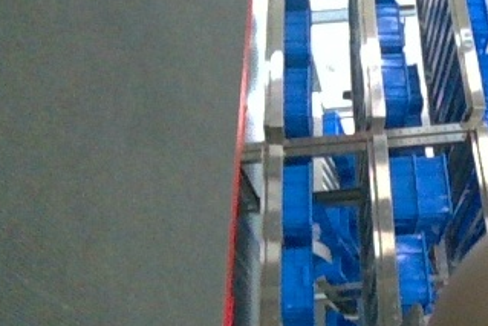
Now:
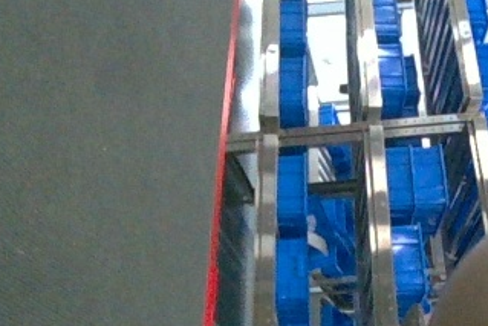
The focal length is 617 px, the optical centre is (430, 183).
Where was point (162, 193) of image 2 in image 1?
[183, 231]
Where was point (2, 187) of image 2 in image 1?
[49, 248]
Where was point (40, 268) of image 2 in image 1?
[81, 318]
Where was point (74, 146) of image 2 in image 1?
[107, 200]
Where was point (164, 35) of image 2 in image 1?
[183, 81]
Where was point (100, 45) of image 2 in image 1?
[128, 101]
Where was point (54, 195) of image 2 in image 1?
[91, 248]
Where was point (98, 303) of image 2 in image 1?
out of view
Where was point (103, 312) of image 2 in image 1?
out of view
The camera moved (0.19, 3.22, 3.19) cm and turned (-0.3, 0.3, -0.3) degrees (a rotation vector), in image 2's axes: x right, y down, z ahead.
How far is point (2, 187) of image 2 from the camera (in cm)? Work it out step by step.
Same point in image 1: (49, 248)
Lens distortion: too large to triangulate
Depth: about 31.1 cm
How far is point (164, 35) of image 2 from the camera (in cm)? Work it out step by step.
Same point in image 1: (183, 81)
Lens distortion: small
With the camera's turn undone = (183, 81) rotated by (0.3, -0.3, 0.3) degrees = (180, 76)
Shift in y = 76 - 35 = 41 px
Pixels from centre = 76 - 183 = -107 px
Depth = (focal length * move down - pixels from centre * move ahead) / shift = (617 * 3.22 - (-107) * 3.19) / 41 = (1986.74 - (-341.33)) / 41 = 2328.07 / 41 = 56.8 cm
